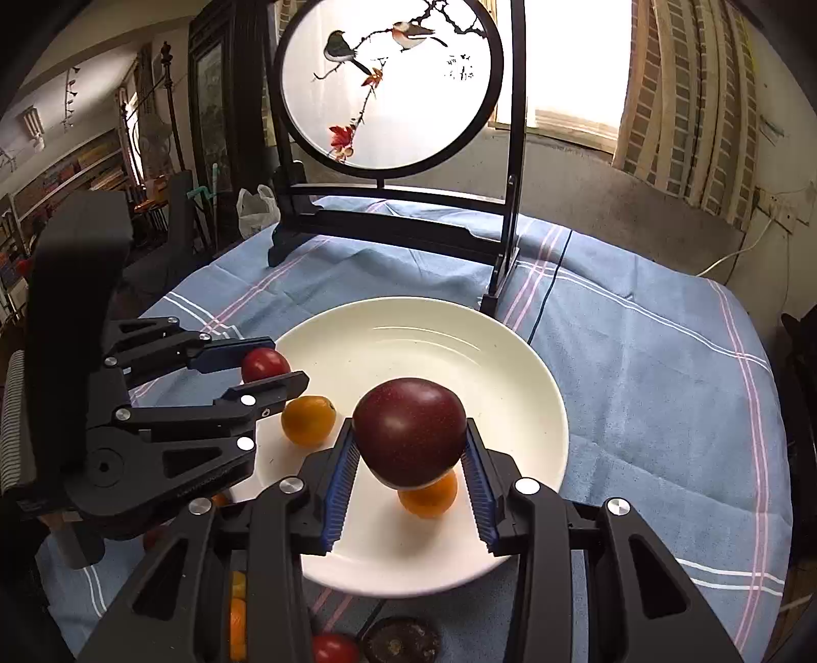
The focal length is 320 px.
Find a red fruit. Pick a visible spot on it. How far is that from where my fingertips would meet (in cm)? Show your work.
Where the fingertips would meet: at (413, 433), depth ≈ 12.9 cm
Red fruit: at (409, 422), depth ≈ 9.7 cm
Forward = object depth - fingertip depth = 9.7 - 12.9 = -3.2 cm
Right of the fingertips ≈ -0.1 cm
Down from the fingertips ≈ -1.3 cm
Straight-line distance = √(forward² + right² + down²) = √((-3.2)² + (-0.1)² + (-1.3)²) = 3.5 cm
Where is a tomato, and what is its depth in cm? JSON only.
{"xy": [307, 417], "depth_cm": 21.0}
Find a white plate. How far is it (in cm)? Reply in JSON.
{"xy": [350, 348], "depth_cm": 29.5}
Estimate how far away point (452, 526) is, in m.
0.179
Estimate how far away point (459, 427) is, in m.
0.103
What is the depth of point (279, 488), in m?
0.069
